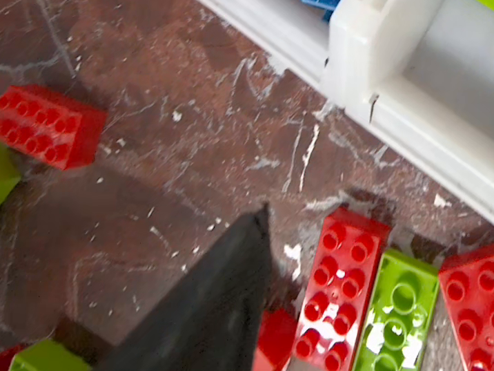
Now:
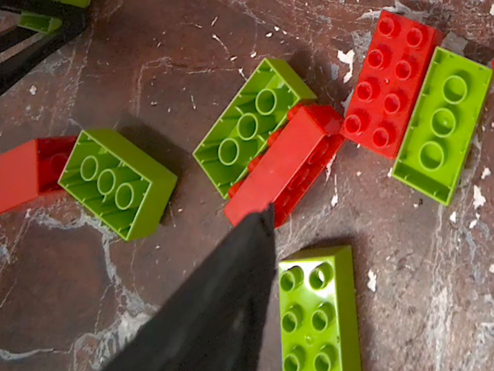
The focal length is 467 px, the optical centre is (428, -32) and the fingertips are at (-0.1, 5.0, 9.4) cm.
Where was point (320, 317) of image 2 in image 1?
out of view
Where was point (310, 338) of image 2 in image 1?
out of view
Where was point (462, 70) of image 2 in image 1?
[410, 273]
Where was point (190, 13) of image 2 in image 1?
[123, 203]
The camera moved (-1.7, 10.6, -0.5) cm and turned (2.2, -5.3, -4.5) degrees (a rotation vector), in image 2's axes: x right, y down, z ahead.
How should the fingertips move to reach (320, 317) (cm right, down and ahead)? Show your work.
Same point in image 1: out of view, so can't triangulate
Depth ≈ 21.9 cm
Right of the camera ≈ -5.1 cm
Down from the camera ≈ 15.3 cm
Offset = (right, down, depth) - fingertips = (-5.1, 15.3, 21.9) - (-0.1, 5.0, 9.4) = (-5.0, 10.3, 12.5) cm
If I closed now, would that point be between the fingertips? no
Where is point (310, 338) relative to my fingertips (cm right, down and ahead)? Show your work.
Same point in image 1: out of view, so can't triangulate
Depth ≈ 21.8 cm
Right of the camera ≈ -5.5 cm
Down from the camera ≈ 16.2 cm
Offset = (right, down, depth) - fingertips = (-5.5, 16.2, 21.8) - (-0.1, 5.0, 9.4) = (-5.4, 11.2, 12.4) cm
If I closed now, would that point be between the fingertips? no
